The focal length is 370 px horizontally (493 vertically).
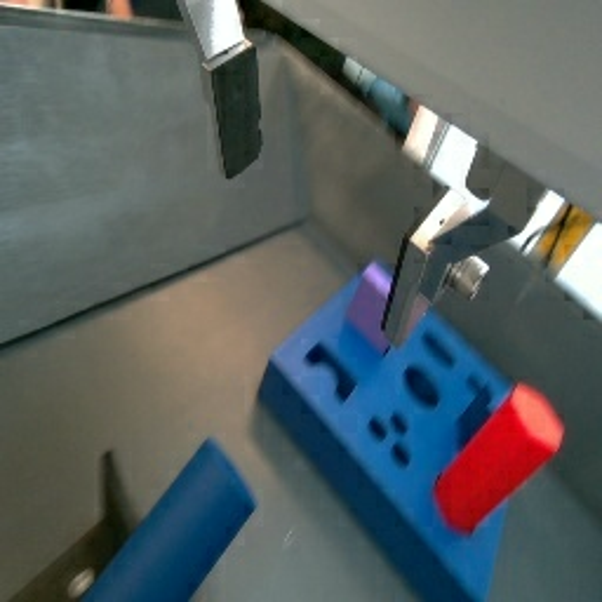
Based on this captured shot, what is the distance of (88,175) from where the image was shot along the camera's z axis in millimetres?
364

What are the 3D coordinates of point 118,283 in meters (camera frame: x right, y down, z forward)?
(-0.182, -0.014, 0.379)

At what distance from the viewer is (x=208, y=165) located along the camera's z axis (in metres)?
0.47

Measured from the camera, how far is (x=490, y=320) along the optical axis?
1.578 ft

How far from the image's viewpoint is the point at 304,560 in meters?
0.30

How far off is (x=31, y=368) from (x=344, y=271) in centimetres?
39.8

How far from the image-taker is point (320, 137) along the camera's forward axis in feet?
1.89

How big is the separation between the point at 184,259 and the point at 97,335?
0.393ft

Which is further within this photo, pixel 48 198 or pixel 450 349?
pixel 450 349

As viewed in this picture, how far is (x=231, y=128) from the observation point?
0.15 m

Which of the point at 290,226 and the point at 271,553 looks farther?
the point at 290,226

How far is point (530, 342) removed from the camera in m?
0.46

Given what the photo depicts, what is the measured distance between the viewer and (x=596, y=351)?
42.4 centimetres

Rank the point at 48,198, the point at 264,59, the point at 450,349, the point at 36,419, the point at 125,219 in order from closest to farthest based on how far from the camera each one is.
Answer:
the point at 36,419
the point at 48,198
the point at 125,219
the point at 450,349
the point at 264,59

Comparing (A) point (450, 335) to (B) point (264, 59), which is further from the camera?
(B) point (264, 59)

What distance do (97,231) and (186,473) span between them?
0.835ft

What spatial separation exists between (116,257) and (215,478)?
0.26 m

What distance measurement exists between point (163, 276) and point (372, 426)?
0.26m

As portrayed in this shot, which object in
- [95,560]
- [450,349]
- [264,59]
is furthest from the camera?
[264,59]

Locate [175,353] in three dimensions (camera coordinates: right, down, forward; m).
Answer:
(-0.121, 0.040, 0.372)

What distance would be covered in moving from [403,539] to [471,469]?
73mm

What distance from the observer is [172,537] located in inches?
7.07

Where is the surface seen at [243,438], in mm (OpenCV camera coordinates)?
(-48, 97, 345)
